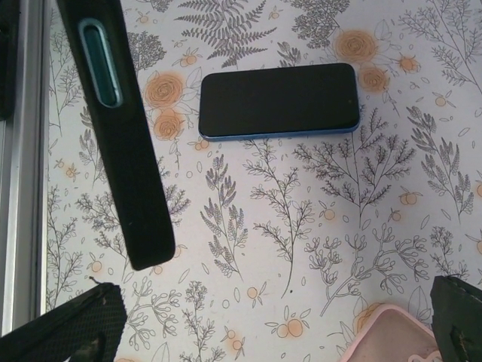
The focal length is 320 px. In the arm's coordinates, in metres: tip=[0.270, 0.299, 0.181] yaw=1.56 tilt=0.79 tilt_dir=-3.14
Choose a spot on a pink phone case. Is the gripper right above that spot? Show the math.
Pink phone case: pixel (395, 339)
Going straight down, the gripper lands at: (286, 299)
Gap right in the image ≈ 0.080 m
Gap up in the image ≈ -0.028 m
Image right, in the arm's axes = (cos(yaw), sin(yaw)) = (cos(1.56), sin(1.56)) = (0.011, 1.000)
Image up, in the arm's axes = (-sin(yaw), cos(yaw)) = (-1.000, 0.011)
Move = gap right * image right + gap up * image up = 0.080 * (0.011, 1.000) + (-0.028) * (-1.000, 0.011) = (0.029, 0.080) m
Goal = tip + move = (0.270, 0.299) + (0.029, 0.080) = (0.299, 0.379) m
Distance to move = sqrt(0.029^2 + 0.080^2) = 0.085 m
Lined up (within 0.02 m)? 0.085 >= 0.02, so no
